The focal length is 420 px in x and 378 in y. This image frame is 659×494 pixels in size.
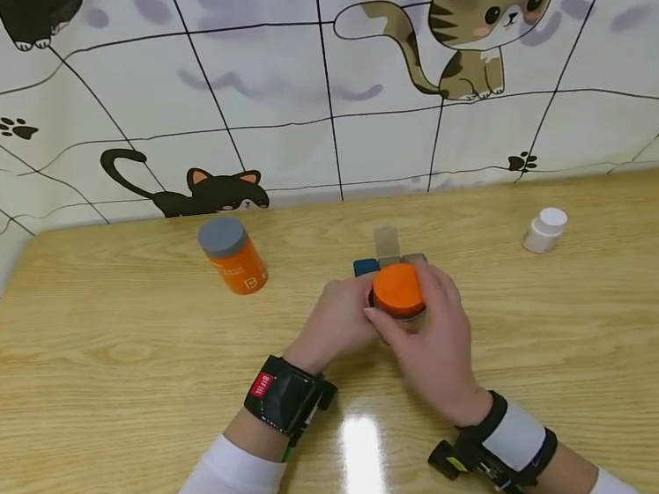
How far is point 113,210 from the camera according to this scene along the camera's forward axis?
59.8cm

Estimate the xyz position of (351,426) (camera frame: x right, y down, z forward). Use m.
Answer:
(0.111, 1.018, 2.114)

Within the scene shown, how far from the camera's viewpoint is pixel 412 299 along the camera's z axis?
1.217ft

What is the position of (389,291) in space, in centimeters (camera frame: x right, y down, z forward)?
(5.4, 4.4, 38.0)

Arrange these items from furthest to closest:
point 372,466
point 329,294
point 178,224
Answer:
point 372,466
point 178,224
point 329,294

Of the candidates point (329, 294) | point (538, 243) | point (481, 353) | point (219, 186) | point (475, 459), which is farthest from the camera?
point (219, 186)

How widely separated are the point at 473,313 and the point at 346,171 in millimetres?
249

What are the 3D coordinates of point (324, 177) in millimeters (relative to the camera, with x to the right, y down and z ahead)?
(-7, -101, 551)

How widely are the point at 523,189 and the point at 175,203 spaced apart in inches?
18.99

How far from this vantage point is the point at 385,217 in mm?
571

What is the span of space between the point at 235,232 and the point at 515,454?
1.076 feet

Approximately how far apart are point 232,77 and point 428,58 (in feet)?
0.625

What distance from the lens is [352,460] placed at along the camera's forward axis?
1971mm

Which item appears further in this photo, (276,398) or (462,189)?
(462,189)

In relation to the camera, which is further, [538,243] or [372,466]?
[372,466]

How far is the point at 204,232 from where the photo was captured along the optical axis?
44.3cm

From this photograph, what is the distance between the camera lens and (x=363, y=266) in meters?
0.502

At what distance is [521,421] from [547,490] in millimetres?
52

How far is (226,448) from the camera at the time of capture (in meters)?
0.329

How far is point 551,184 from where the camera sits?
578 millimetres

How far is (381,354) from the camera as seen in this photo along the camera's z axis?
43.5 cm

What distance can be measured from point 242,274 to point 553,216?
35.5cm

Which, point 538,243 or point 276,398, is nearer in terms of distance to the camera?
point 276,398
